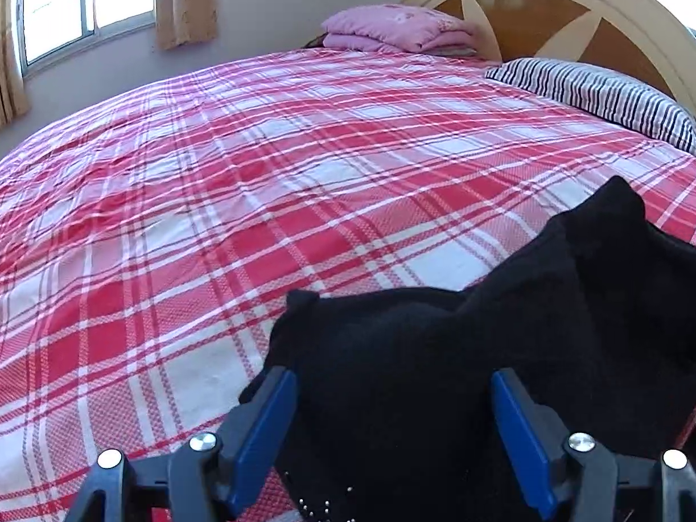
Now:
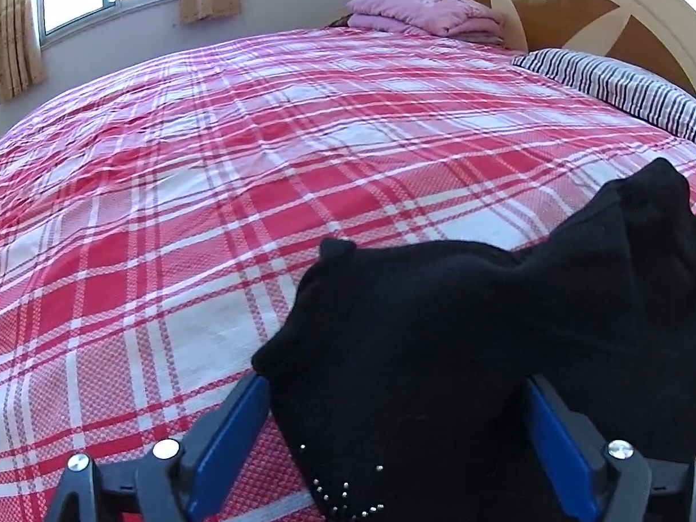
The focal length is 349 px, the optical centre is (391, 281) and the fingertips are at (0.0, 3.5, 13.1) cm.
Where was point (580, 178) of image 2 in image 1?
[546, 199]
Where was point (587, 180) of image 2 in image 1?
[552, 200]
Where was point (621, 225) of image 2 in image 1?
[569, 258]
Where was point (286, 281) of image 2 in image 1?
[268, 326]
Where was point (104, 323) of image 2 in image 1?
[109, 370]
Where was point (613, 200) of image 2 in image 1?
[558, 234]
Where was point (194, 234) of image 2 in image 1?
[183, 283]
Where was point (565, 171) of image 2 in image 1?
[531, 194]
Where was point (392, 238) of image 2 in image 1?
[362, 278]
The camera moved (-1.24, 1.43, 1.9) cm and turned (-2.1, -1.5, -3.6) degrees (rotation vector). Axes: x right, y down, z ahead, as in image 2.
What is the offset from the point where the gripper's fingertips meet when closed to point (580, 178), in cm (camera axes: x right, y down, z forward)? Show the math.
In image 1: (546, 199)
Lens distortion: too large to triangulate
Estimated depth ≈ 26.4 cm
Right of the camera ≈ 16.6 cm
Down from the camera ≈ -9.1 cm
Offset = (right, down, depth) − fingertips = (16.6, -9.1, 26.4) − (0.0, 3.5, 13.1) = (16.6, -12.6, 13.3) cm
Would the fingertips close on that exact spot? no
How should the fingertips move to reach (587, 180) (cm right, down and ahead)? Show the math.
In image 1: (552, 200)
Lens distortion: too large to triangulate
Estimated depth ≈ 26.3 cm
Right of the camera ≈ 17.2 cm
Down from the camera ≈ -8.9 cm
Offset = (right, down, depth) − fingertips = (17.2, -8.9, 26.3) − (0.0, 3.5, 13.1) = (17.2, -12.4, 13.2) cm
Would the fingertips close on that exact spot? no
